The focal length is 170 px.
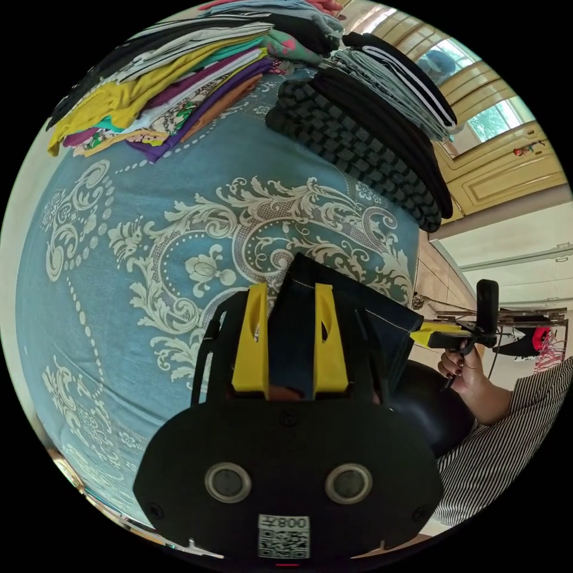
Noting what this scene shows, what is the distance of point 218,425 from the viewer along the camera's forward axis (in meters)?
0.045

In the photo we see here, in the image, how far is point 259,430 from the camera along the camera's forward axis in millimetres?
45
